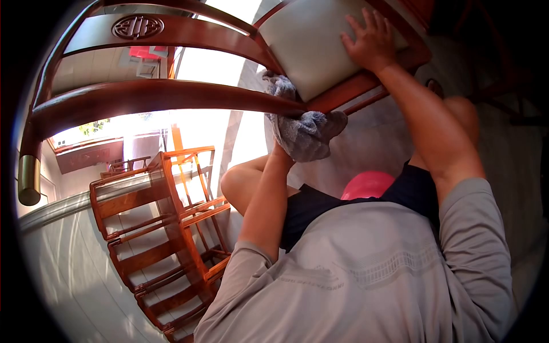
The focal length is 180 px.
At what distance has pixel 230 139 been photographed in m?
1.139

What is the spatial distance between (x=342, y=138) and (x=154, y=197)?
137.2cm

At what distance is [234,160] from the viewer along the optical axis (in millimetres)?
1140

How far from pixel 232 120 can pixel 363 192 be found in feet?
2.951

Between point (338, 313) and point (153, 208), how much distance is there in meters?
1.467

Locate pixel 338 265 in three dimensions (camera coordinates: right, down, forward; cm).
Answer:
(8.2, 13.2, 23.8)

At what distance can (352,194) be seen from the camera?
68.0cm

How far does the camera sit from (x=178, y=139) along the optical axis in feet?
4.798

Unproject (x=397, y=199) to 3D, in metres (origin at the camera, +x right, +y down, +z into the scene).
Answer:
(0.268, 0.050, 0.354)

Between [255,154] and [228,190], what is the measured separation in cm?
62.7

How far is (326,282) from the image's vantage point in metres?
0.226

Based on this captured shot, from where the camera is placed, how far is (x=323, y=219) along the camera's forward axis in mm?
378

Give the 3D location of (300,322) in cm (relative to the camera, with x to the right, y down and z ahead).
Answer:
(2.0, 17.3, 16.0)

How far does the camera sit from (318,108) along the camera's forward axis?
400 millimetres

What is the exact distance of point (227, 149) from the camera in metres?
1.169

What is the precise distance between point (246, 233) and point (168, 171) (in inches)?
33.45

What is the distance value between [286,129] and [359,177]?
549mm

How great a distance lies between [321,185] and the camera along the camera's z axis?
35.56 inches
